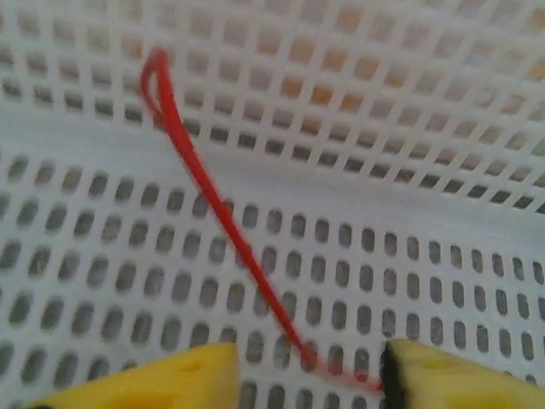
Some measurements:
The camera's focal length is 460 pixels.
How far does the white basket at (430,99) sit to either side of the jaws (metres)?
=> right by 0.042 m
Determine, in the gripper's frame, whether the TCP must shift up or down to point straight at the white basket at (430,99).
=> up
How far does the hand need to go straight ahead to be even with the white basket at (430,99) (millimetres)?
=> about 86 mm
